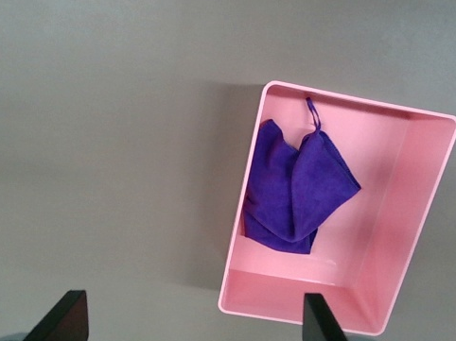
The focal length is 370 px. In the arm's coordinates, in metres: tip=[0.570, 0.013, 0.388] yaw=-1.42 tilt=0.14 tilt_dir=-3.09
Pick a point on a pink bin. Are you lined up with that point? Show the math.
Pink bin: at (401, 213)
Spot straight below the gripper: (217, 141)
Gap right in the image: about 0.264 m
Gap up in the image: about -0.099 m
Image right, in the arm's axes = (cos(yaw), sin(yaw)) = (cos(-1.42), sin(-1.42)) = (0.150, -0.989)
Image up, in the arm's axes = (-sin(yaw), cos(yaw)) = (0.989, 0.150)
Move = gap right * image right + gap up * image up = 0.264 * (0.150, -0.989) + (-0.099) * (0.989, 0.150) = (-0.058, -0.276) m
New position = tip + move = (0.570, 0.013) + (-0.058, -0.276) = (0.512, -0.263) m
Length of the move = sqrt((-0.058)^2 + (-0.276)^2) = 0.282 m
Lined up (within 0.02 m)? 0.282 >= 0.02, so no
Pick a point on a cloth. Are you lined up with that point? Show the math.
Cloth: at (294, 191)
Spot straight below the gripper: (217, 141)
Gap right in the image: about 0.113 m
Gap up in the image: about -0.069 m
Image right, in the arm's axes = (cos(yaw), sin(yaw)) = (cos(-1.42), sin(-1.42)) = (0.150, -0.989)
Image up, in the arm's axes = (-sin(yaw), cos(yaw)) = (0.989, 0.150)
Move = gap right * image right + gap up * image up = 0.113 * (0.150, -0.989) + (-0.069) * (0.989, 0.150) = (-0.051, -0.122) m
New position = tip + move = (0.570, 0.013) + (-0.051, -0.122) = (0.519, -0.109) m
Length of the move = sqrt((-0.051)^2 + (-0.122)^2) = 0.132 m
Lined up (within 0.02 m)? 0.132 >= 0.02, so no
